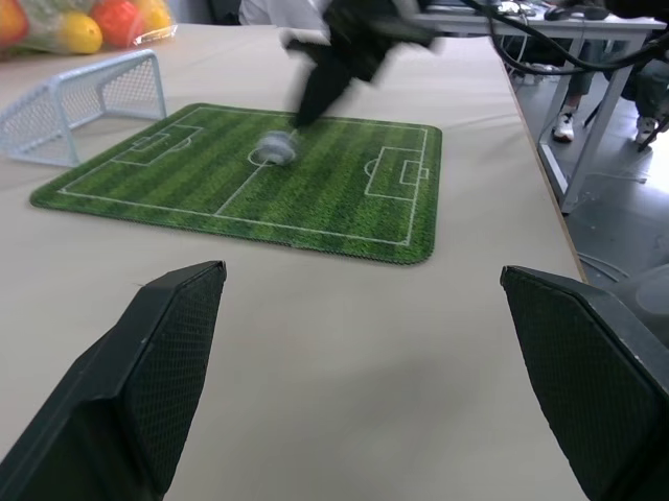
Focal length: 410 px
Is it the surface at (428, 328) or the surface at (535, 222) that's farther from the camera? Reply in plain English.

The surface at (535, 222), it's more distant.

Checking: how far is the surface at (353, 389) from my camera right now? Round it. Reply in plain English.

14 centimeters from the camera.

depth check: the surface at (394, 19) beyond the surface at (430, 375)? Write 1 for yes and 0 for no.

1

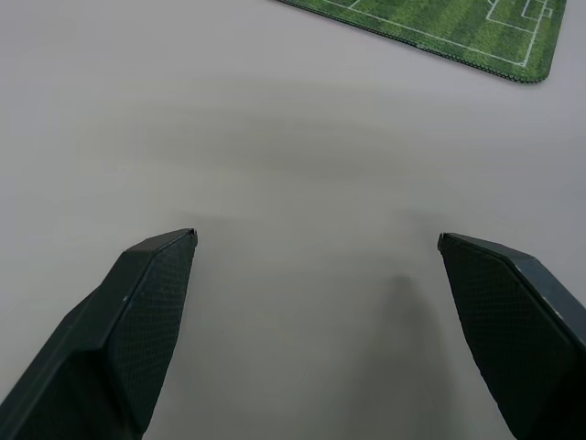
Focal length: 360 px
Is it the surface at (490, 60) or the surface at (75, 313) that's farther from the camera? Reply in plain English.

The surface at (490, 60), it's more distant.

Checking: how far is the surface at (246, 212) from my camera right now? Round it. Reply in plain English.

12 centimeters from the camera.

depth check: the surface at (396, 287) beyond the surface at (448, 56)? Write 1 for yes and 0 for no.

0

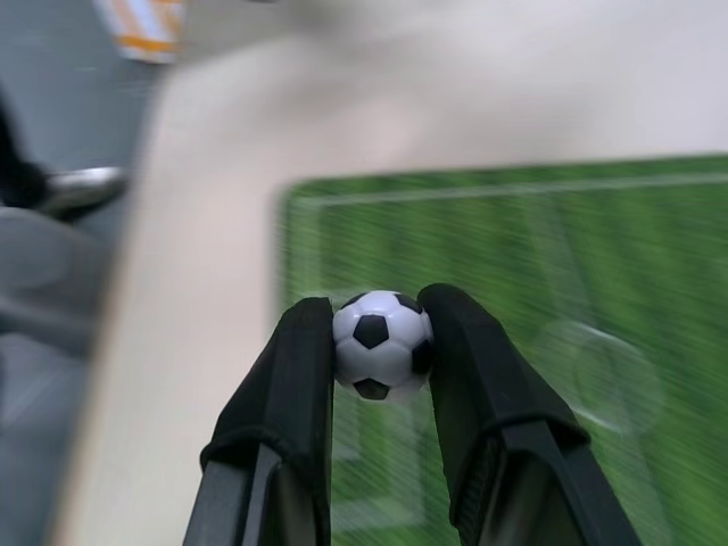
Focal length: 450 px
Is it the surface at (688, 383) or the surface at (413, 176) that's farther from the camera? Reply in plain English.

The surface at (413, 176), it's more distant.

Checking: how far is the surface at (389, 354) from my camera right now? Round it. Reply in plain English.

8 centimeters from the camera.

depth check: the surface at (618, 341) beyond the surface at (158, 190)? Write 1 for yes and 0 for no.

0

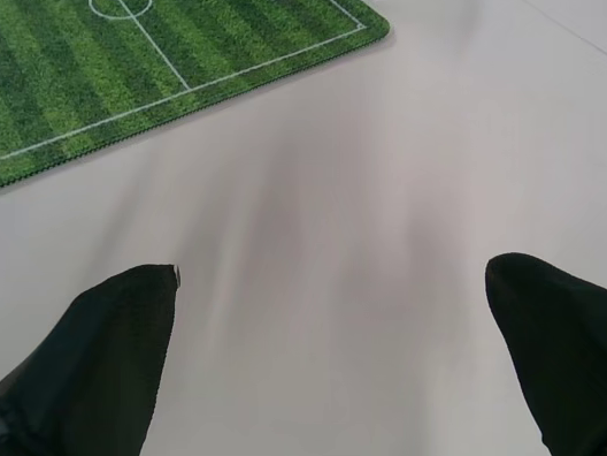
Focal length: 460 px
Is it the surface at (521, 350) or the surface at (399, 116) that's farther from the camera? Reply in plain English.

The surface at (399, 116), it's more distant.

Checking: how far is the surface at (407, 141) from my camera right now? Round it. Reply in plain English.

22 centimeters from the camera.

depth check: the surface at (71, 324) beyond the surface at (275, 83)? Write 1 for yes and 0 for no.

0

